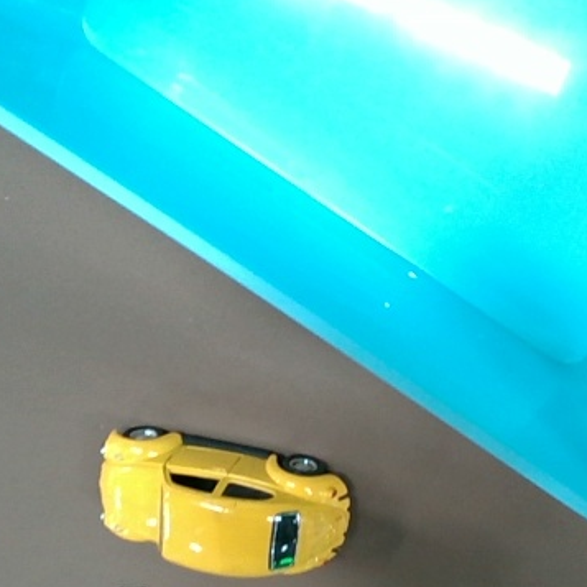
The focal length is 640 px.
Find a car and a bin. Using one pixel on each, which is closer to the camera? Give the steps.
Car: at (222, 500), depth ~ 24.3 cm
Bin: at (341, 300), depth ~ 16.5 cm
Compare the depths: 16.5 < 24.3
Answer: bin
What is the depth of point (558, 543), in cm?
26.5
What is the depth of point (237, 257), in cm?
14.7
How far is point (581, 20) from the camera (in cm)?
20.4
